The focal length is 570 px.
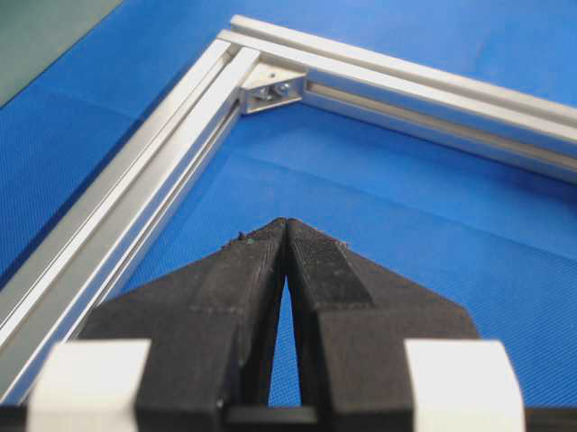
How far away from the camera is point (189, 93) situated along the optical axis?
303 millimetres

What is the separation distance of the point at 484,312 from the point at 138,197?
0.535 ft

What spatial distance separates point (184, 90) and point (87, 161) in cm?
6.4

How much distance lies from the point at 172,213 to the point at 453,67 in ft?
0.74

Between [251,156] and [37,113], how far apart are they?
12.7cm

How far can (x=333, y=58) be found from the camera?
1.080 ft

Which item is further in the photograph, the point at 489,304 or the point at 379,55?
the point at 379,55

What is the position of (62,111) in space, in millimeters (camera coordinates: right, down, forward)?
(-125, -59, 331)

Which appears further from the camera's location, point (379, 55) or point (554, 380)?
point (379, 55)

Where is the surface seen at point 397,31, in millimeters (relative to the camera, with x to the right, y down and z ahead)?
(86, -131, 416)

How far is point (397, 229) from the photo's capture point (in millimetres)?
287

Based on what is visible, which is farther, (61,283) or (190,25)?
(190,25)

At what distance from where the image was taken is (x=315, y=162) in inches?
12.43

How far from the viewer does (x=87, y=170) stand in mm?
301

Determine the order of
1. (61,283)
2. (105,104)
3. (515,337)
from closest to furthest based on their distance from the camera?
(61,283)
(515,337)
(105,104)

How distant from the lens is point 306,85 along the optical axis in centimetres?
33.3

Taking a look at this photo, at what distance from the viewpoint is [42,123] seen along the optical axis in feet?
1.06

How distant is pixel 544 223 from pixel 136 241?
20.7 cm

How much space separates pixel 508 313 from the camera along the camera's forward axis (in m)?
0.26

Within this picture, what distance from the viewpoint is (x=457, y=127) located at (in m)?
0.32

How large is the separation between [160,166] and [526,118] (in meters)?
0.20

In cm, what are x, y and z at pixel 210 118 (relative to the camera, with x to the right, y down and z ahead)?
(-3.4, -4.7, 28.9)

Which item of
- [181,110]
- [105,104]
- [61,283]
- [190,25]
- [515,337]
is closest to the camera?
[61,283]
